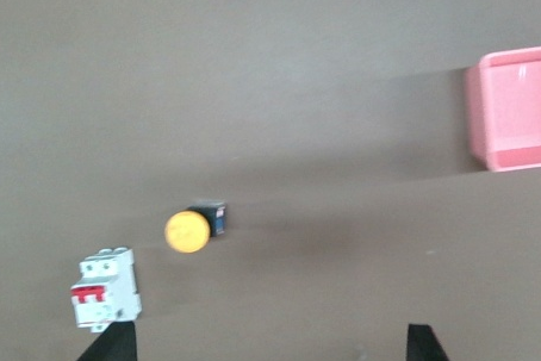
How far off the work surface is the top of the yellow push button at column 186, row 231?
3.0 inches.
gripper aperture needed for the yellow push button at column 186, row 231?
1.6 inches.
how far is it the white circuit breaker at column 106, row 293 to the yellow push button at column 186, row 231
4.2 inches.
